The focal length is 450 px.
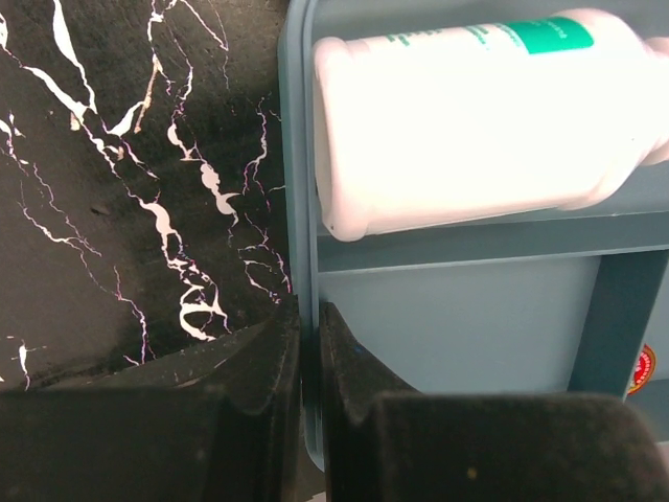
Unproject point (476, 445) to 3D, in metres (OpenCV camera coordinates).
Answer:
(0.010, 0.013, 0.031)

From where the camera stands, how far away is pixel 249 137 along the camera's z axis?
8.73 inches

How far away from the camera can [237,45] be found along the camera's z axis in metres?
0.205

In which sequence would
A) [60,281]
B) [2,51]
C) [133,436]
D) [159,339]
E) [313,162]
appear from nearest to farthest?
[133,436] < [313,162] < [2,51] < [60,281] < [159,339]

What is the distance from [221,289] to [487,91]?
18.4cm

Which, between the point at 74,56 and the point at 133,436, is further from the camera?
the point at 74,56

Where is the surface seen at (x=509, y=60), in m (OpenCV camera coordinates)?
(0.043, -0.047, 0.113)

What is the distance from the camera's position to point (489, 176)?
113 mm

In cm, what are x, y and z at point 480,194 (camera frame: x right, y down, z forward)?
(3.7, -1.4, 11.5)

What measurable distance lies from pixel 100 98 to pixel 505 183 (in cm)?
18.3

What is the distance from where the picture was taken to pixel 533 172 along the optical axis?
11.5cm

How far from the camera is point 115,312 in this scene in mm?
247

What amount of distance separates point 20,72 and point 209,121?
0.275ft

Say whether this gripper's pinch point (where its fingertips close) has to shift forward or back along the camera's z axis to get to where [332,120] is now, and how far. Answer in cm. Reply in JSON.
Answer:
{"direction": "back", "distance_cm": 4.5}

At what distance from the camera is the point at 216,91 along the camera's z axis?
0.211 m

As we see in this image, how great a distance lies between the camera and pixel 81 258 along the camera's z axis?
0.761 ft

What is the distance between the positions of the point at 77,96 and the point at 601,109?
0.207 metres

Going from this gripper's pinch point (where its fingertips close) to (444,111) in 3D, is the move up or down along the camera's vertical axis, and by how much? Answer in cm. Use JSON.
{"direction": "up", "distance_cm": 5.2}

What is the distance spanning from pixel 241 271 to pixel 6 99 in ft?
0.446

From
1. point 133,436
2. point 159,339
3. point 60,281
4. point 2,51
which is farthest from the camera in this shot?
point 159,339

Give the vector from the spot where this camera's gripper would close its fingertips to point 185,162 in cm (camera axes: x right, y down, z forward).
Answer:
(-6.6, -6.3, 7.3)

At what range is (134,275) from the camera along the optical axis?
9.47 inches

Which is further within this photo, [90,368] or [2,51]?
[90,368]

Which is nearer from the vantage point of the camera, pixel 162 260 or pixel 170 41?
pixel 170 41

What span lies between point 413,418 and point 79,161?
228mm

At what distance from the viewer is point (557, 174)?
11.6 centimetres

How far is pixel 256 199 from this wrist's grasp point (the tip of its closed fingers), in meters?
0.103
